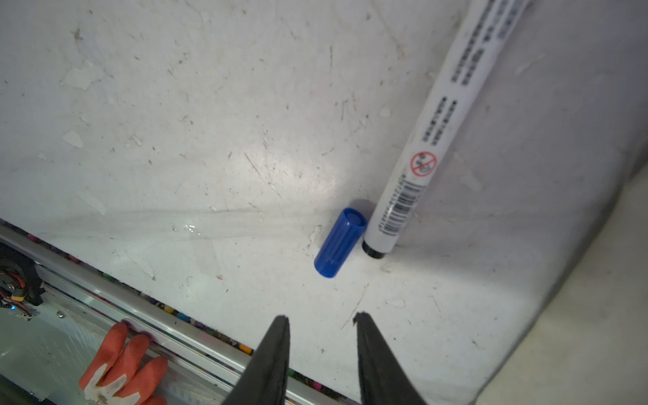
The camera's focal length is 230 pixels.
Query: Give the distance from the end effector fingertips to the blue cap at (349, 226).
Result: Roughly 4.1 centimeters.
